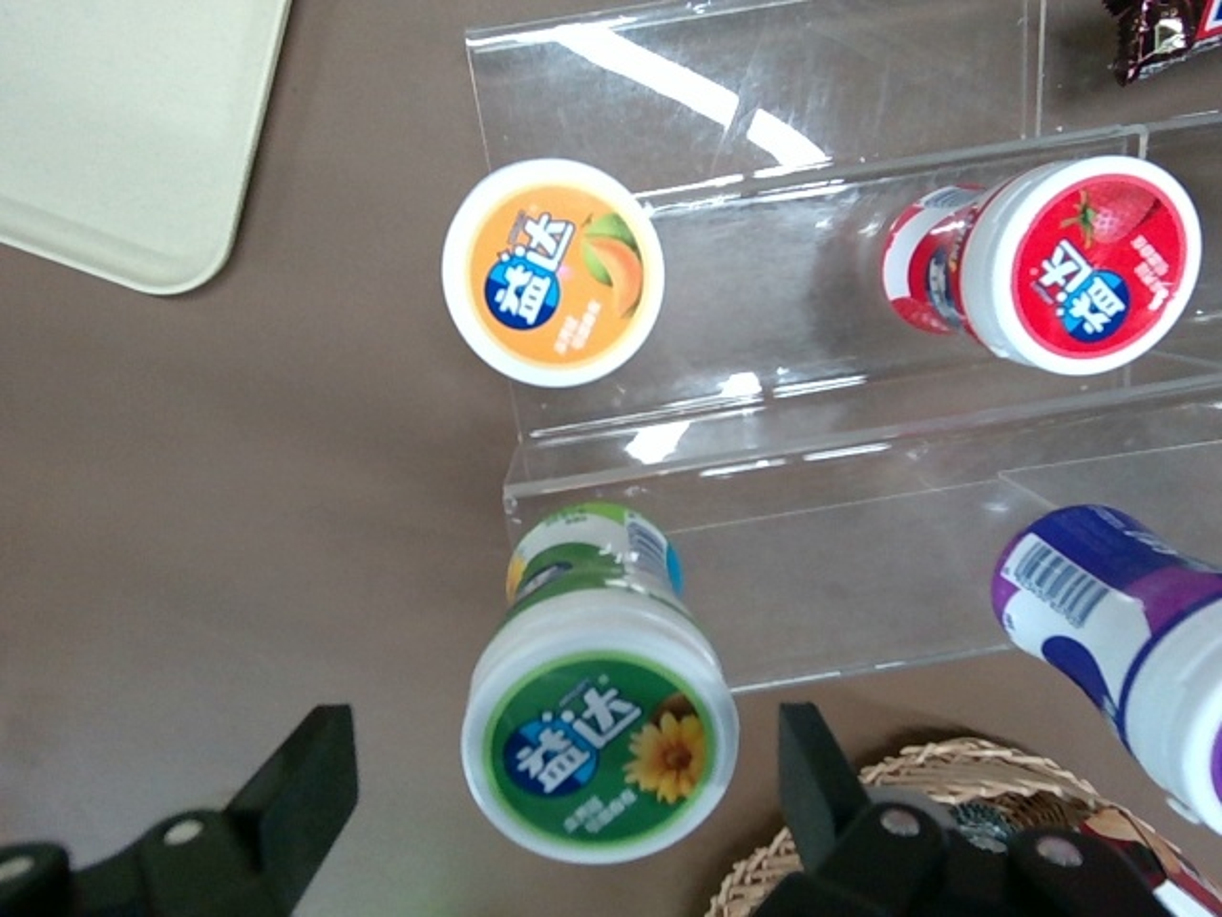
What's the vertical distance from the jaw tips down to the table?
approximately 22.0cm
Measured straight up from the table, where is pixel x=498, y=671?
approximately 22.9cm
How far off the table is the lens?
approximately 35.7cm
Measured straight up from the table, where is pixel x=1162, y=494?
approximately 14.5cm
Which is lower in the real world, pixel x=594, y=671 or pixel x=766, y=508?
pixel x=766, y=508
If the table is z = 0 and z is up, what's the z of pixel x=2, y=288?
approximately 0.0cm
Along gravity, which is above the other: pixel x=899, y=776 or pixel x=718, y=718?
pixel x=718, y=718
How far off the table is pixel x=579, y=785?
approximately 23.2cm
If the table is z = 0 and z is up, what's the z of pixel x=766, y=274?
approximately 0.0cm
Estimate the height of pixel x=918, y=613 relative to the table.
approximately 14.7cm
